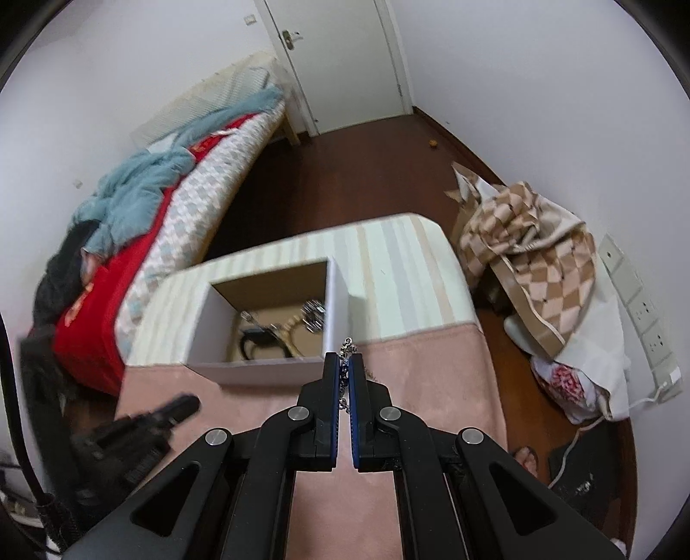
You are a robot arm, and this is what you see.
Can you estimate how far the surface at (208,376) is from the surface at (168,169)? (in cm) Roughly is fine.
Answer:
85 cm
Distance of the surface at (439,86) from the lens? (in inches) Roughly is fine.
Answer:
46 in
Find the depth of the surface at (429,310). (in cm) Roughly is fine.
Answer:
29 cm
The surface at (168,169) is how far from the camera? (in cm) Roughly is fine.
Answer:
73 cm
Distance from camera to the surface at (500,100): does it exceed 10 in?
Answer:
Yes
